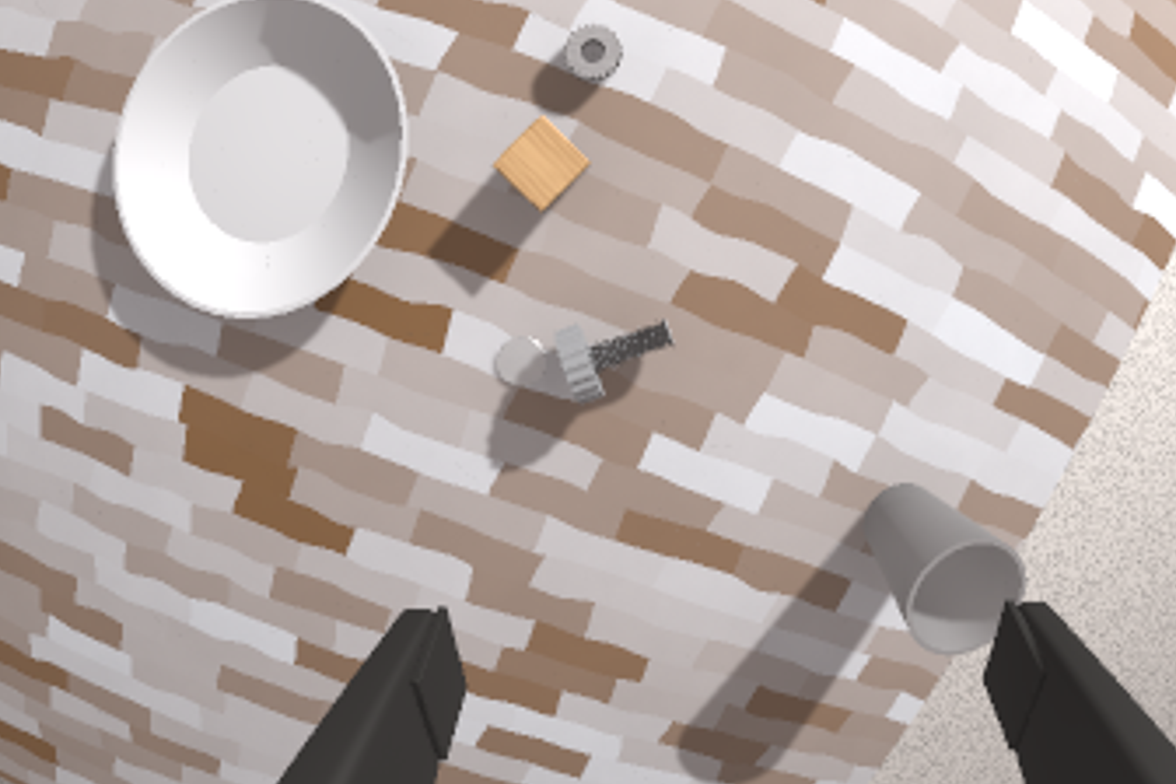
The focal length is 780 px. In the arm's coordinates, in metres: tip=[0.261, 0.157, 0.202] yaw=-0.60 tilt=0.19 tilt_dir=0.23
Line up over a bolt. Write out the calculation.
Bolt: at (600, 355)
Going straight down, the gripper lands at: (625, 311)
Offset right in the picture ≈ -0.013 m
Offset up in the picture ≈ -0.018 m
Picture right, in the arm's axes = (cos(yaw), sin(yaw)) = (cos(-0.60), sin(-0.60)) = (0.825, -0.565)
Picture up, in the arm's axes = (-sin(yaw), cos(yaw)) = (0.565, 0.825)
Move = offset right × picture right + offset up × picture up = -0.013 × (0.825, -0.565) + (-0.018) × (0.565, 0.825) = (-0.021, -0.008) m
Target = tip + move = (0.261, 0.157) + (-0.021, -0.008) = (0.240, 0.149) m
Length of the move = √((-0.021)² + (-0.008)²) = 0.022 m
Lined up before moving (within 0.02 m)? 0.022 ≥ 0.02, so no
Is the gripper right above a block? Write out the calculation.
Block: at (540, 162)
Going straight down, the gripper lands at: (625, 311)
Offset right in the picture ≈ -0.038 m
Offset up in the picture ≈ 0.076 m
Picture right, in the arm's axes = (cos(yaw), sin(yaw)) = (cos(-0.60), sin(-0.60)) = (0.825, -0.565)
Picture up, in the arm's axes = (-sin(yaw), cos(yaw)) = (0.565, 0.825)
Move = offset right × picture right + offset up × picture up = -0.038 × (0.825, -0.565) + 0.076 × (0.565, 0.825) = (0.012, 0.084) m
Target = tip + move = (0.261, 0.157) + (0.012, 0.084) = (0.273, 0.241) m
Length of the move = √(0.012² + 0.084²) = 0.085 m
Lined up (within 0.02 m)? 0.085 ≥ 0.02, so no
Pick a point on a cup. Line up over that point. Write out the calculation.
Cup: at (957, 586)
Going straight down, the gripper lands at: (625, 311)
Offset right in the picture ≈ 0.178 m
Offset up in the picture ≈ -0.147 m
Picture right, in the arm's axes = (cos(yaw), sin(yaw)) = (cos(-0.60), sin(-0.60)) = (0.825, -0.565)
Picture up, in the arm's axes = (-sin(yaw), cos(yaw)) = (0.565, 0.825)
Move = offset right × picture right + offset up × picture up = 0.178 × (0.825, -0.565) + (-0.147) × (0.565, 0.825) = (0.064, -0.222) m
Target = tip + move = (0.261, 0.157) + (0.064, -0.222) = (0.325, -0.065) m
Length of the move = √(0.064² + (-0.222)²) = 0.231 m
Lined up before moving (within 0.02 m)? 0.231 ≥ 0.02, so no
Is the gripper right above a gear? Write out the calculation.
Gear: at (593, 40)
Going straight down, the gripper lands at: (625, 311)
Offset right in the picture ≈ -0.014 m
Offset up in the picture ≈ 0.136 m
Picture right, in the arm's axes = (cos(yaw), sin(yaw)) = (cos(-0.60), sin(-0.60)) = (0.825, -0.565)
Picture up, in the arm's axes = (-sin(yaw), cos(yaw)) = (0.565, 0.825)
Move = offset right × picture right + offset up × picture up = -0.014 × (0.825, -0.565) + 0.136 × (0.565, 0.825) = (0.065, 0.120) m
Target = tip + move = (0.261, 0.157) + (0.065, 0.120) = (0.326, 0.277) m
Length of the move = √(0.065² + 0.120²) = 0.136 m
Lined up (within 0.02 m)? 0.136 ≥ 0.02, so no
